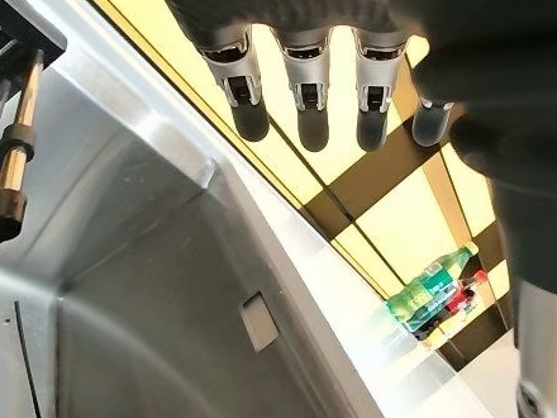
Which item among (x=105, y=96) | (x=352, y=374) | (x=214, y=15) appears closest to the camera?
(x=214, y=15)

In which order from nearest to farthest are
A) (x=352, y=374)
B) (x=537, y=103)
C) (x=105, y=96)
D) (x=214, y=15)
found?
1. (x=537, y=103)
2. (x=214, y=15)
3. (x=352, y=374)
4. (x=105, y=96)

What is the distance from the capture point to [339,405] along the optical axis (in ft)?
0.799

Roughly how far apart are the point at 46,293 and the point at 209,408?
0.921 ft

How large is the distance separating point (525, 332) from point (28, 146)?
9.00 inches

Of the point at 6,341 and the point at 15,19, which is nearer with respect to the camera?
the point at 15,19

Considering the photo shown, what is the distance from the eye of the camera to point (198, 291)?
383 millimetres

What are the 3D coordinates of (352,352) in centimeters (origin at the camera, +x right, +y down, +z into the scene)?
(5.2, 10.0, 26.9)

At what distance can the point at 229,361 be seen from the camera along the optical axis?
32.0cm

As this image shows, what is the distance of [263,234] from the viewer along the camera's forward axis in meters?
0.360

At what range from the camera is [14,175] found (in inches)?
7.48

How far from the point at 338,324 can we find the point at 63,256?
33.3 centimetres

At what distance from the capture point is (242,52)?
0.128 metres

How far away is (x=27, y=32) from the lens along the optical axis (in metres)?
0.309

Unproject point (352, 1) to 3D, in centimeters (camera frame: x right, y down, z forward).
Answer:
(1.5, -4.2, 8.0)

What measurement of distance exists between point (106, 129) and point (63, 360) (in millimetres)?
246

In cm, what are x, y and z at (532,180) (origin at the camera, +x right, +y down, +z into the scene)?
(4.3, -0.5, 6.3)

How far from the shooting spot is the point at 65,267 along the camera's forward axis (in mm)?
482

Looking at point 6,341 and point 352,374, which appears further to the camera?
point 6,341

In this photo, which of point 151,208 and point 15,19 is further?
point 151,208

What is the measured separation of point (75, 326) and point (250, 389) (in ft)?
0.851

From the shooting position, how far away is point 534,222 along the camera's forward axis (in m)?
0.070

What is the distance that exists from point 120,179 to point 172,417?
23.2cm
